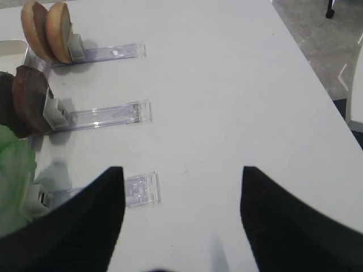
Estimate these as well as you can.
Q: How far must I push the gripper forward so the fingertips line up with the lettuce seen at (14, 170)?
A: 141 mm.
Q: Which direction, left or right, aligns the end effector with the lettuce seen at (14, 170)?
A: Left.
